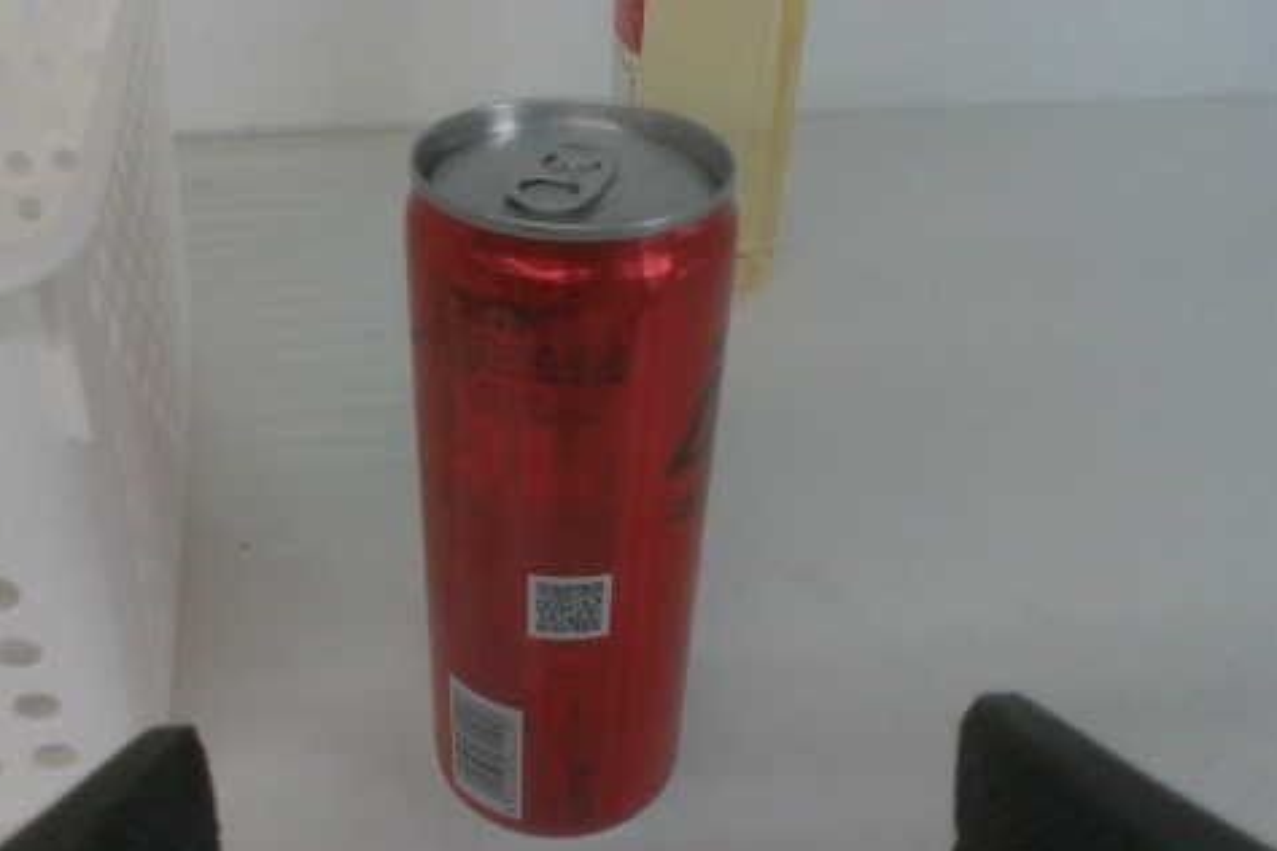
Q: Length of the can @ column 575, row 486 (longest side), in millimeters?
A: about 149mm
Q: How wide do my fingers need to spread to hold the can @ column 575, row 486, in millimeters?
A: about 51mm
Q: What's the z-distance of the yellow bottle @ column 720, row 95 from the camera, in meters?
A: about 0.421m
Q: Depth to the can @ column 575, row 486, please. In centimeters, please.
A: about 20.1cm
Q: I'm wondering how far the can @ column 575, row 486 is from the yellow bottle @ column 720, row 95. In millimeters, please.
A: about 263mm
